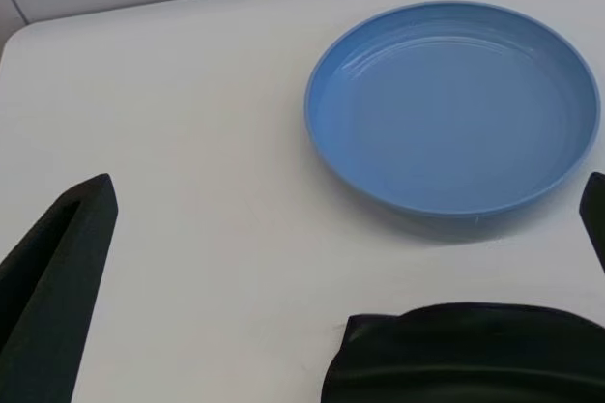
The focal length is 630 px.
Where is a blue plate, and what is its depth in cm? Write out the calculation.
Pixel: (452, 106)
Edge pixels: (305, 109), (598, 109)
Apparent span = 598 - 305 = 293 px
Real span ≈ 19.9 cm
Depth = focal length * real span / apparent span = 630 * 19.9 / 293 = 42.8 cm
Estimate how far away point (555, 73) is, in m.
0.449
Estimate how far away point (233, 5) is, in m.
0.554
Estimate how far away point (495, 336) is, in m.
0.319
